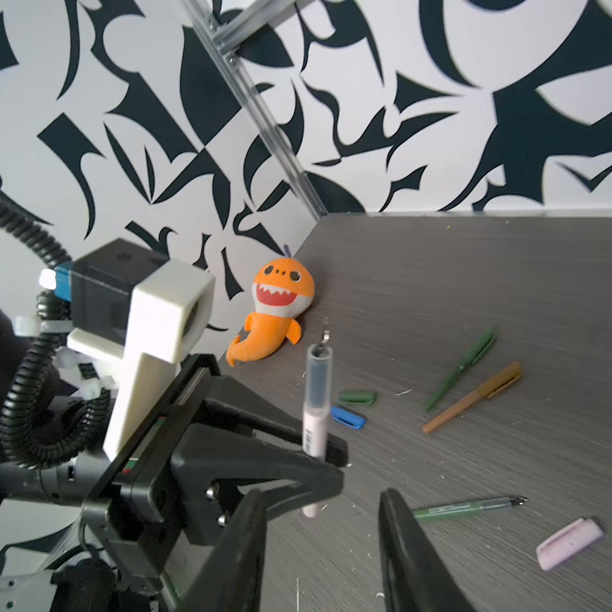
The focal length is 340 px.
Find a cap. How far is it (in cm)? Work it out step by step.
Position in the image: (569, 543)
Edge pixels: (537, 561), (597, 523)
Span in the image = √((597 - 537)² + (561 - 523)²) = 71 px
Physical span ≈ 6.0 cm
Distance from the camera = focal length × physical span / span in the image = 340 × 6.0 / 71 = 28.7 cm
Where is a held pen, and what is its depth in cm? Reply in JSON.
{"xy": [315, 391], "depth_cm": 14.6}
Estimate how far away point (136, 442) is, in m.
0.16
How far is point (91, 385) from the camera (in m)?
0.17
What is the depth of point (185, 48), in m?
0.67
